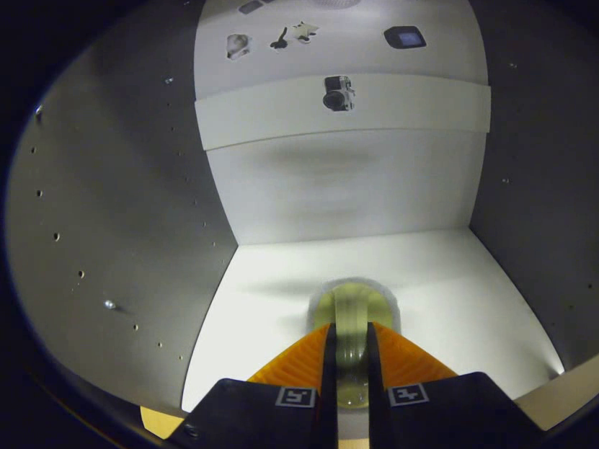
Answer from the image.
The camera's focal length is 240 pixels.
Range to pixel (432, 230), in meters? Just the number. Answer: 0.286
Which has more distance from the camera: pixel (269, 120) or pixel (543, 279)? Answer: pixel (269, 120)
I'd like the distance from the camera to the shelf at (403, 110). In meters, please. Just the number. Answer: 0.207
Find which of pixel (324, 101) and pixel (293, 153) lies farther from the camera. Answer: pixel (293, 153)
